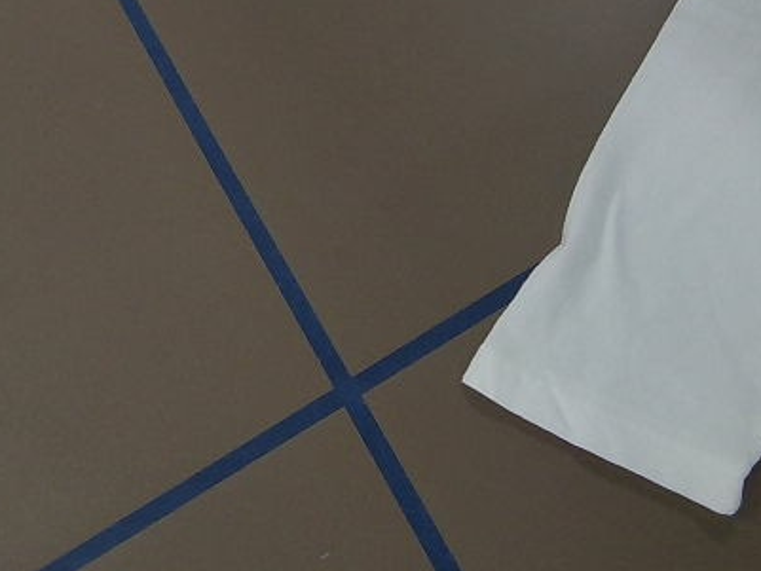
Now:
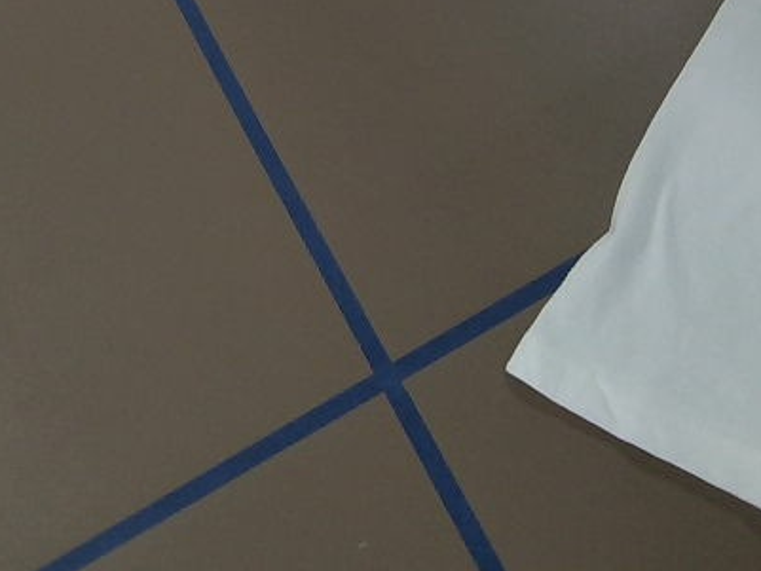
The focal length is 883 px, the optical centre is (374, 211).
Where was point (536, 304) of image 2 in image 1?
[490, 316]
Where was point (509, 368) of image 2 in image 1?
[465, 380]
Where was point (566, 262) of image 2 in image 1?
[519, 275]
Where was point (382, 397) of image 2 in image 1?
[342, 411]
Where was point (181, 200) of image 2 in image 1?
[144, 223]
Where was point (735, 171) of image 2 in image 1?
[681, 181]
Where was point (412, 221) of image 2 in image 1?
[370, 238]
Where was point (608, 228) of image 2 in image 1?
[559, 241]
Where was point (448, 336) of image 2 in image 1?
[406, 350]
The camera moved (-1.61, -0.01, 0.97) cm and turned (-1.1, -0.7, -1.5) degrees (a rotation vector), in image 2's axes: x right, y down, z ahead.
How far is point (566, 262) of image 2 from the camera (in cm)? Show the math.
In image 1: (519, 275)
Lens distortion: small
With the camera's turn undone = (519, 275) rotated by (1.1, 0.7, 1.5) degrees = (528, 262)
Disparity in x = 528 − 566 = -38 px
Pixels from centre = 528 − 374 = 154 px
Depth = (focal length × move right − pixels from centre × move ahead) / disparity = (883 × (-1.61) − 154 × 0.97) / (-38) = (-1421.63 − 149.38) / (-38) = -1571.01 / (-38) = 41.3 cm
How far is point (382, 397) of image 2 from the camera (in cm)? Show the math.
In image 1: (342, 411)
Lens distortion: small
With the camera's turn undone = (342, 411) rotated by (1.1, 0.7, 1.5) degrees = (348, 392)
Disparity in x = 348 − 382 = -34 px
Pixels from centre = 348 − 374 = -26 px
Depth = (focal length × move right − pixels from centre × move ahead) / disparity = (883 × (-1.61) − (-26) × 0.97) / (-34) = (-1421.63 − (-25.22)) / (-34) = -1396.41 / (-34) = 41.1 cm
